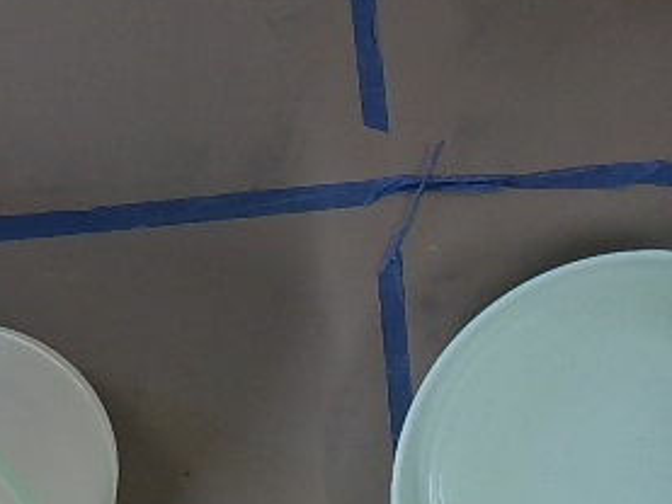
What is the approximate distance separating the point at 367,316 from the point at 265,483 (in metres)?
0.084

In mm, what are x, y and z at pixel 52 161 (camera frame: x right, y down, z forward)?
(-112, -35, 453)

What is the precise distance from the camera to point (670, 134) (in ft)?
1.477

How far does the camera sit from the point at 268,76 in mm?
448

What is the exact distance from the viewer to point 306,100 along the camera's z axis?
0.450 meters

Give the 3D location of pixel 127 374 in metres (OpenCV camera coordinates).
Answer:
(-0.086, 0.051, 0.463)

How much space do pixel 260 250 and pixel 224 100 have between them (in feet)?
0.199

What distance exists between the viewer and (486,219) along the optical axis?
1.492ft

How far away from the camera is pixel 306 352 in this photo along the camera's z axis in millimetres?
462

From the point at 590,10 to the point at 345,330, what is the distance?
159 millimetres

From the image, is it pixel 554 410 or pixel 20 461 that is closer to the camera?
pixel 20 461

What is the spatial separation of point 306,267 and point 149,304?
0.066 m

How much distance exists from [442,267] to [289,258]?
62 millimetres

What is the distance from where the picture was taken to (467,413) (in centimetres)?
45.1

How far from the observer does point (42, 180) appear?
1.489 feet

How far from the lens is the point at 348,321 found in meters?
0.460

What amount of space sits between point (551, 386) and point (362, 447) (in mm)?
83

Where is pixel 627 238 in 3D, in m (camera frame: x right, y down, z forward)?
(0.119, -0.005, 0.455)

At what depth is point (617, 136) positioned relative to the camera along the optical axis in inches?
17.74
